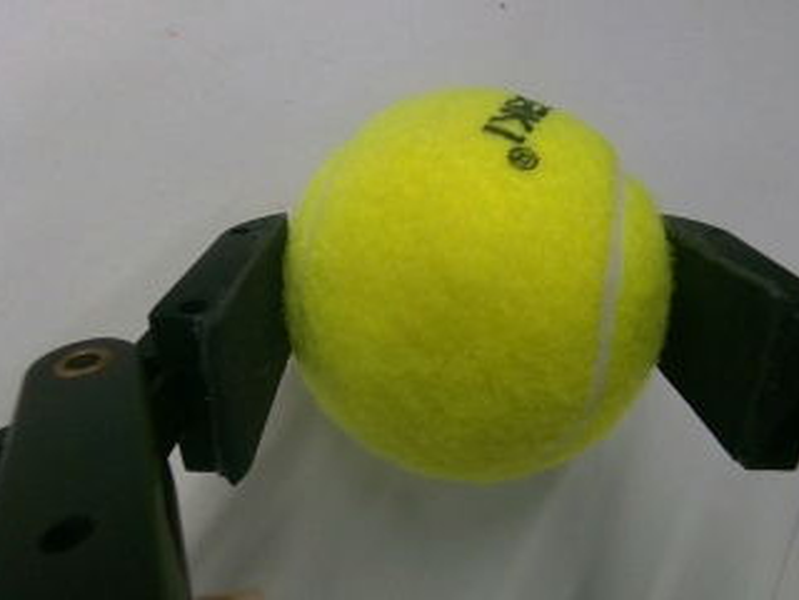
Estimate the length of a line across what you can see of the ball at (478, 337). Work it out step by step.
Actual size ≈ 5.4 cm
Edge pixels: (478, 88), (478, 481)
Size in the image = 481 − 88 = 393 px
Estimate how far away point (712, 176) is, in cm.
17.4
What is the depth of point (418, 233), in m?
0.06
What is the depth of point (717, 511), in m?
0.13
